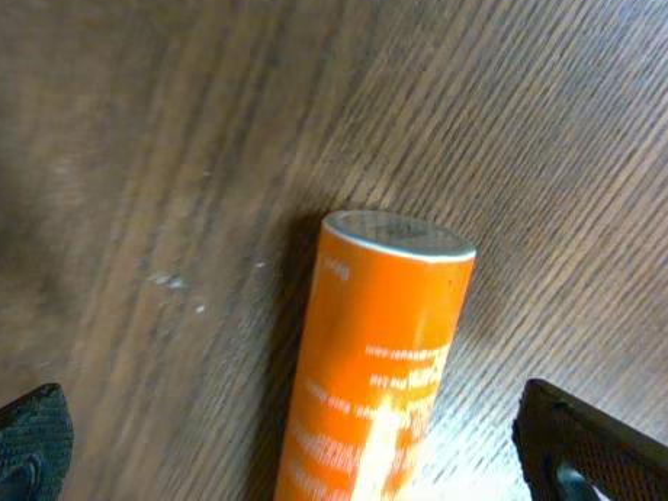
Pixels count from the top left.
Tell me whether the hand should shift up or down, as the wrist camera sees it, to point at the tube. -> Up
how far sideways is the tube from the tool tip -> 0.015 meters right
